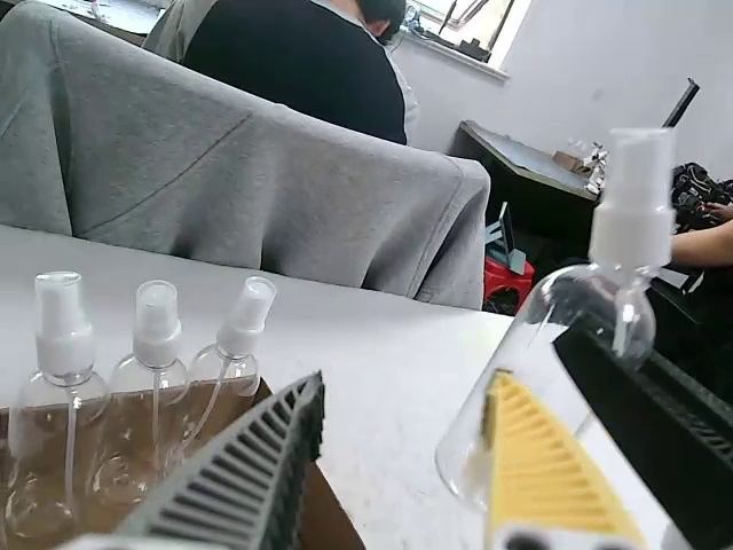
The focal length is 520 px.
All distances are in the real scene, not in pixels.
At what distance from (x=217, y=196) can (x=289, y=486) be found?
449 mm

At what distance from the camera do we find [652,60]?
258.9cm

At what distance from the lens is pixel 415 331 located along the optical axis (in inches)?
21.23

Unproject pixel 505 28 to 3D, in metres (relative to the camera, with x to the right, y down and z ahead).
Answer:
(0.692, -1.131, 2.420)

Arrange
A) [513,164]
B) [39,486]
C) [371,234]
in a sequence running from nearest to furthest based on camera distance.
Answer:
1. [39,486]
2. [371,234]
3. [513,164]

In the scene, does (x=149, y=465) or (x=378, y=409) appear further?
(x=378, y=409)

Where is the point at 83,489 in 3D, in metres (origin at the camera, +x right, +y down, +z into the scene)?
(-0.148, 0.118, 0.282)

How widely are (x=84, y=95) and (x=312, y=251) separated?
255mm

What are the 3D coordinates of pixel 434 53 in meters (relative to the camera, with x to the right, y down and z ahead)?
(0.360, -1.008, 2.402)

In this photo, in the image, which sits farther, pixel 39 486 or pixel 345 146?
pixel 345 146

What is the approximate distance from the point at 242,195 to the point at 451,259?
0.879ft

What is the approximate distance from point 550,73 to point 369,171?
2.384 metres

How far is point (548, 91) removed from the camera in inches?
102.26

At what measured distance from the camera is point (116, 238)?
0.484 metres

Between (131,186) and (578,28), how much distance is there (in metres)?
2.562

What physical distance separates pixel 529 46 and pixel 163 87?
2432 mm

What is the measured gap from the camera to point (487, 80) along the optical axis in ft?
8.265

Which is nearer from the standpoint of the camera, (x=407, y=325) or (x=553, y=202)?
(x=407, y=325)

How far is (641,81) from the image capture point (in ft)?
8.687

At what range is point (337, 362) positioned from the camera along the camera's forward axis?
0.452 metres

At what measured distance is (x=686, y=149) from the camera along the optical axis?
2882 mm

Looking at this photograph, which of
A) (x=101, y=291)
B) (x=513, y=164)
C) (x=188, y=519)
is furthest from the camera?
(x=513, y=164)

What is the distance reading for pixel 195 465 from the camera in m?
0.091
